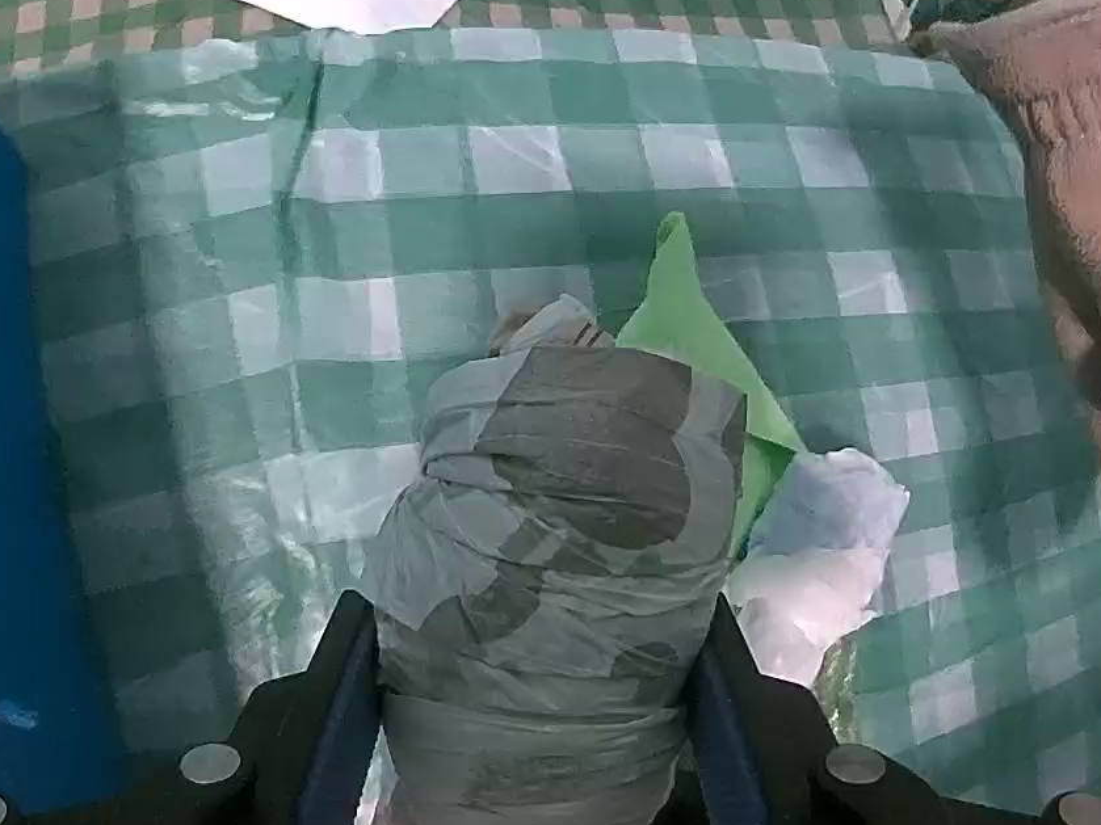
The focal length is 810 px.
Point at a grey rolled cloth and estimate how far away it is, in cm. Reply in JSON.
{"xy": [550, 526], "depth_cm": 9.6}
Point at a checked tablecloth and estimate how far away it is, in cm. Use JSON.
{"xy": [507, 200], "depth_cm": 28.8}
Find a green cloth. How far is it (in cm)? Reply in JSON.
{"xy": [697, 331], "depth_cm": 27.1}
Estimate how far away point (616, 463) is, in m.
0.097
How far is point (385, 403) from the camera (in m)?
0.264
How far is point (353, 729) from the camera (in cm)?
9.4
